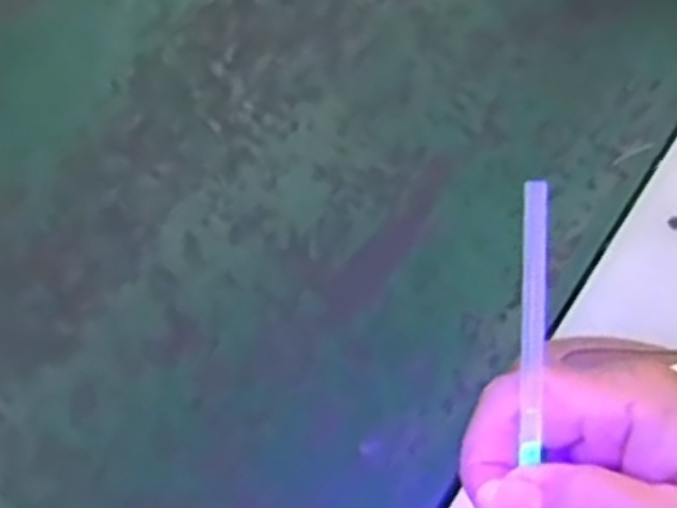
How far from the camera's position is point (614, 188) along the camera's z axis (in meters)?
0.69

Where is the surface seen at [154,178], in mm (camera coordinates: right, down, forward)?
(-131, -57, 780)

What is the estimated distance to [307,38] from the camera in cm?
81.2

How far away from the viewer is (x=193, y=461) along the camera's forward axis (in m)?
0.69

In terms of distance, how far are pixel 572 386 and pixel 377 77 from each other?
53.8cm

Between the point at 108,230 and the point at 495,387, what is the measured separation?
531 mm

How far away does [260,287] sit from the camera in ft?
2.40

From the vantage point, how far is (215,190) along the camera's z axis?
2.513ft

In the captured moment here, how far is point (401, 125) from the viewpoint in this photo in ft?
2.49

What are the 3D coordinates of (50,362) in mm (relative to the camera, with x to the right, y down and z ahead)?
(-191, 73, 739)

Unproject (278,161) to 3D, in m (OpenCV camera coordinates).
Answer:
(-0.041, -0.070, 0.769)

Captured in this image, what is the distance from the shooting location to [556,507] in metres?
0.26

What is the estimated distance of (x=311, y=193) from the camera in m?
0.76

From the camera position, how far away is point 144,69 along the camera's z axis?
32.42 inches
